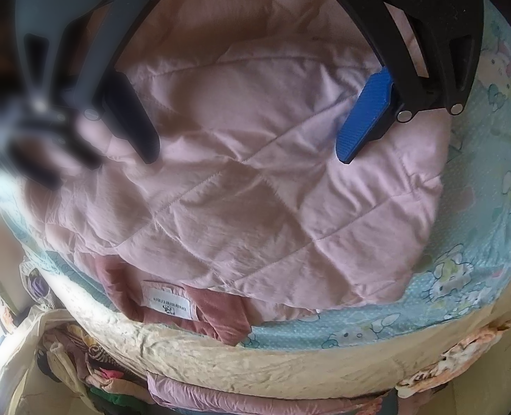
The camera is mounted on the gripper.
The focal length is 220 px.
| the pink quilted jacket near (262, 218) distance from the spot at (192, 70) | 8.6 cm |
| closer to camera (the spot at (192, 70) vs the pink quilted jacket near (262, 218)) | The spot at (192, 70) |
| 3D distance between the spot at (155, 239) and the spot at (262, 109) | 10.7 cm |
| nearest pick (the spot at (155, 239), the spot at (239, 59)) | The spot at (239, 59) |
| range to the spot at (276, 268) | 13.8 cm |
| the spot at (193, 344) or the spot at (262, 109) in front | The spot at (262, 109) |
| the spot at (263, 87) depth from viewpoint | 8.0 cm |
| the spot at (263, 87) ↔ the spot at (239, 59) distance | 1.7 cm |
